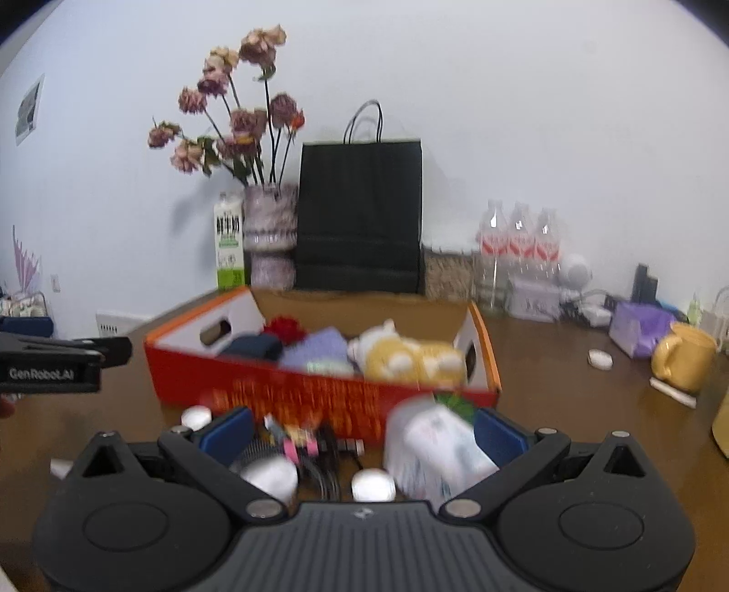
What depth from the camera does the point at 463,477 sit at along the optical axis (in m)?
0.168

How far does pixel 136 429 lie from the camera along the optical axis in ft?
0.898

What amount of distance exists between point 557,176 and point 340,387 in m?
0.711

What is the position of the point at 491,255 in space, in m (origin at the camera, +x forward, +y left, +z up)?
(0.653, -0.258, 0.150)

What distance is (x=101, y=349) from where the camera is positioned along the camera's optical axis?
0.505ft

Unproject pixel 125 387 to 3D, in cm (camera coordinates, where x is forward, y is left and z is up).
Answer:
(34.2, 30.1, -7.4)

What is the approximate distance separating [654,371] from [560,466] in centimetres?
47.2

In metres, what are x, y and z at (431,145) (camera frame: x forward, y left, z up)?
(0.674, -0.147, 0.413)

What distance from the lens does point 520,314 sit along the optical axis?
62.7 centimetres

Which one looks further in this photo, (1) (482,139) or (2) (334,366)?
(1) (482,139)

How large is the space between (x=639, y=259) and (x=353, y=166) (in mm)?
733

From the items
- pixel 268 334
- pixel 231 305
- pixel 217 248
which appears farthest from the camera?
pixel 217 248

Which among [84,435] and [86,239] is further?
[86,239]

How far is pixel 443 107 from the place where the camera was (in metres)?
0.635

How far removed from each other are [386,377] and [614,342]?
478 mm

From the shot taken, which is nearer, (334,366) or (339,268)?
(334,366)

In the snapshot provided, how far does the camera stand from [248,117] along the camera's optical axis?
52.5 cm

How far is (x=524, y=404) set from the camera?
342mm

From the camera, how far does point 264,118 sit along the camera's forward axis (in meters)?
0.549

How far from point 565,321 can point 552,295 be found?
62 mm

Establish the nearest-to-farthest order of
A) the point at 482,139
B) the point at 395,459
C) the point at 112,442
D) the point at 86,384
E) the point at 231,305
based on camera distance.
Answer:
the point at 112,442 < the point at 86,384 < the point at 395,459 < the point at 231,305 < the point at 482,139

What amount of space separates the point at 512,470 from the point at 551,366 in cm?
42.4

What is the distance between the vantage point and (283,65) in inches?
25.95
